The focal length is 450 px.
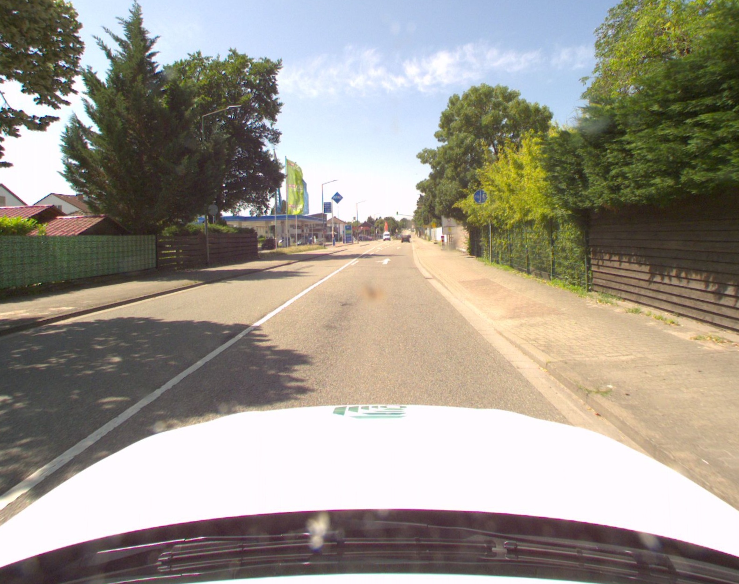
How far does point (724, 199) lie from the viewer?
5917 millimetres

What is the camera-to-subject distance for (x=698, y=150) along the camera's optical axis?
5.16 metres

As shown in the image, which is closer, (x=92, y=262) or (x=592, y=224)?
(x=592, y=224)

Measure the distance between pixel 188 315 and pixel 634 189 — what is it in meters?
8.50

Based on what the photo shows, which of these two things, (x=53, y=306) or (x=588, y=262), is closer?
(x=588, y=262)

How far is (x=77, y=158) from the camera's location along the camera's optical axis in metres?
16.1

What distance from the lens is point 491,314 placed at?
8761 mm

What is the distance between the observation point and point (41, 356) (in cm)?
651

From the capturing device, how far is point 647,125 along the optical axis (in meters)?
6.13

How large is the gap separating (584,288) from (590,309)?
2.79 metres

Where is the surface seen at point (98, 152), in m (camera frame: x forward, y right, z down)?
(16.65, -10.39, -5.25)

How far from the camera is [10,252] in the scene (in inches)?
484

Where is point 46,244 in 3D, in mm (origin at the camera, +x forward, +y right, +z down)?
(13552, -9820, -1457)

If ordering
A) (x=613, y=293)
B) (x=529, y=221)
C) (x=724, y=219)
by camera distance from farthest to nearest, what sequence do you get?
1. (x=529, y=221)
2. (x=613, y=293)
3. (x=724, y=219)

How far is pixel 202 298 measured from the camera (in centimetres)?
1230

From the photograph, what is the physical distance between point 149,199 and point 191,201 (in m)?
1.75

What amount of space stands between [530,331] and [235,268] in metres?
19.9

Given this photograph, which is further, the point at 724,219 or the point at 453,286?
the point at 453,286

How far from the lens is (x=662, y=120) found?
18.7 ft

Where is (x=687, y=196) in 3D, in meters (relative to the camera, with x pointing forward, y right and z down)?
(6.64, 4.69, -1.40)

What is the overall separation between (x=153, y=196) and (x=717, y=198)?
741 inches

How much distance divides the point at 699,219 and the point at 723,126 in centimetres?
230

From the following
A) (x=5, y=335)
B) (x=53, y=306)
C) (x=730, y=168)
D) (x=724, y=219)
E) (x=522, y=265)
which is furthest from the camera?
(x=522, y=265)
